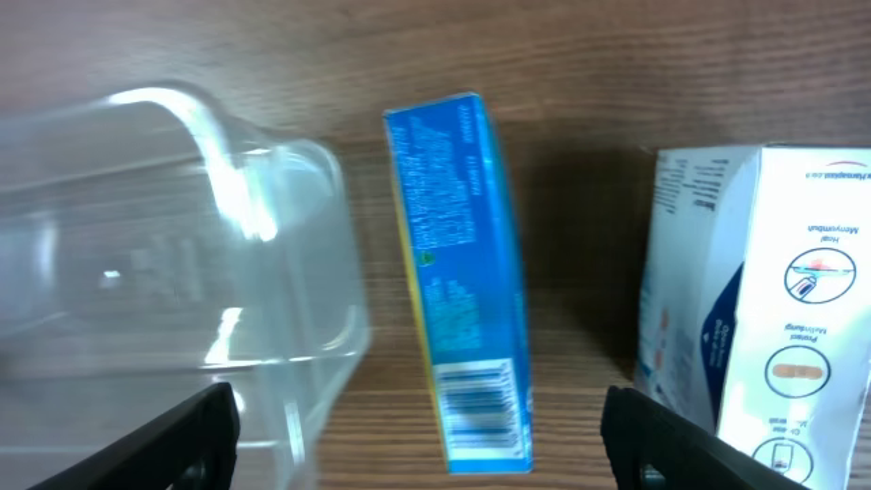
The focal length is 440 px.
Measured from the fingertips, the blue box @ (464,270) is 4.4 cm away.
